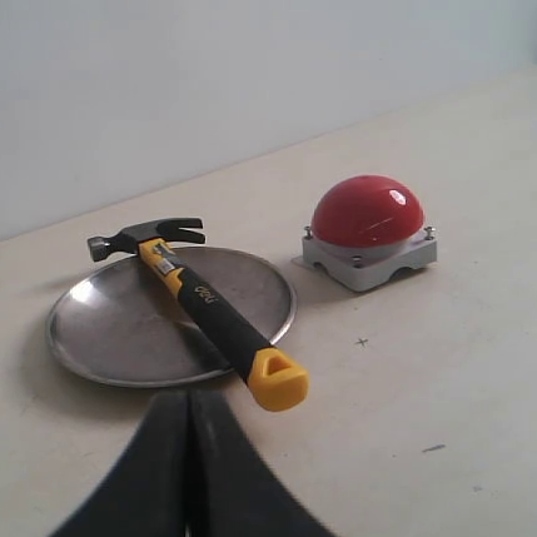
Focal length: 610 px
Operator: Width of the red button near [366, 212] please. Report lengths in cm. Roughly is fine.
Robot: 9 centimeters
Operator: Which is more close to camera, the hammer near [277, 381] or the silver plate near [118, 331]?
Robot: the hammer
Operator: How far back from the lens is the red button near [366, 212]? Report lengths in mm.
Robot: 507 millimeters
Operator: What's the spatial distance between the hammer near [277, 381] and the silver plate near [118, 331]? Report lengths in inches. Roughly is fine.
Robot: 7 inches
